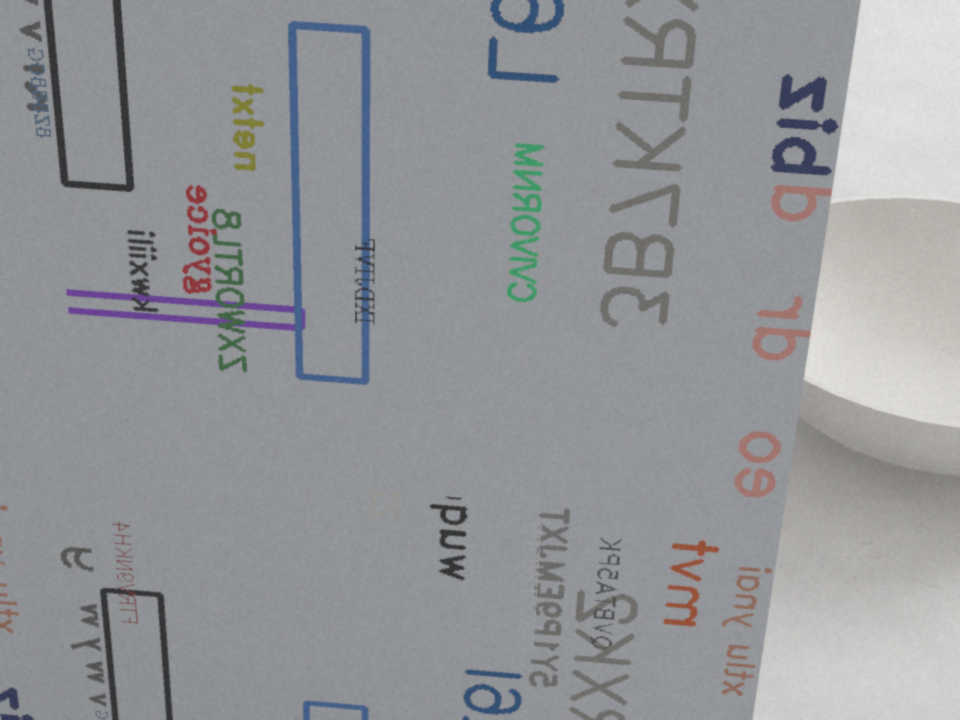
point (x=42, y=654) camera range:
0.464 m
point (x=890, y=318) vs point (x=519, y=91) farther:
point (x=890, y=318)
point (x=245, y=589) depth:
0.447 m
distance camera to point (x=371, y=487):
0.428 m
